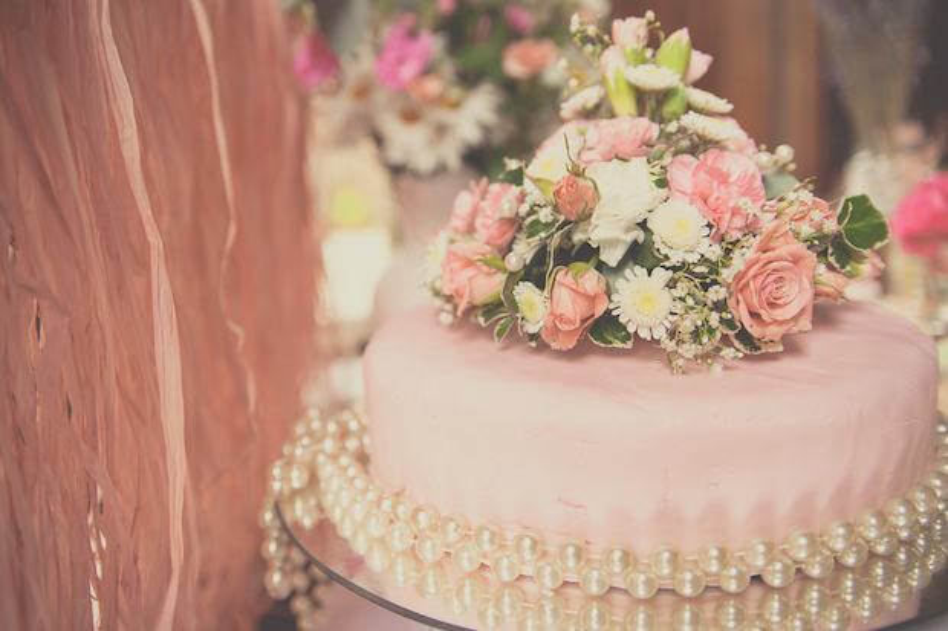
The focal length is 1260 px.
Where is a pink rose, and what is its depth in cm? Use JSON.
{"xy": [775, 286], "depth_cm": 48.0}
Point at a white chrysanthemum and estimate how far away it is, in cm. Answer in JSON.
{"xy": [436, 129], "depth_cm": 83.2}
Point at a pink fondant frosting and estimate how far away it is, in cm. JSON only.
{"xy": [655, 433], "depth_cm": 46.2}
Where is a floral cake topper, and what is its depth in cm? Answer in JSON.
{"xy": [650, 219], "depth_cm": 49.2}
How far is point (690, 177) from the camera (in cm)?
49.8
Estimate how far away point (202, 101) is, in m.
0.610
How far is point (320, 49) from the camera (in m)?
0.792
